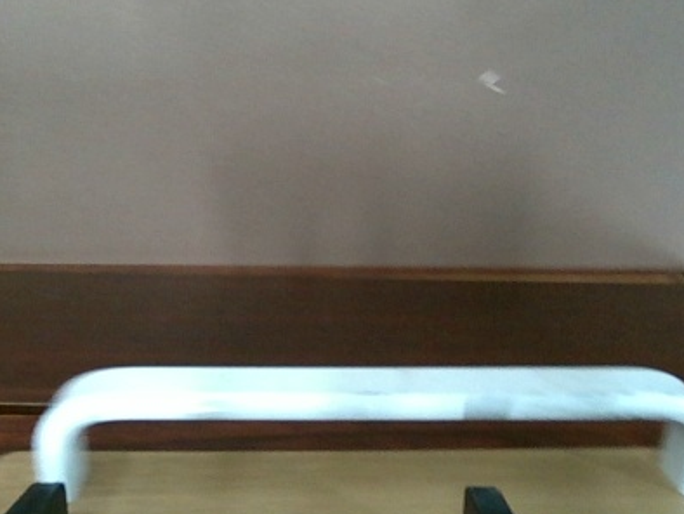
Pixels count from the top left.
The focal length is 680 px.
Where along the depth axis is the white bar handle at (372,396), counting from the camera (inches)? About 6.0 inches.
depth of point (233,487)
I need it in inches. About 6.5 inches.
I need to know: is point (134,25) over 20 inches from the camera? No.
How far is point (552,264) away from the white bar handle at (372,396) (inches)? About 7.6 inches.
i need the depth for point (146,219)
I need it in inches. About 11.6 inches.
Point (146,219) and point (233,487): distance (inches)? About 6.3 inches.
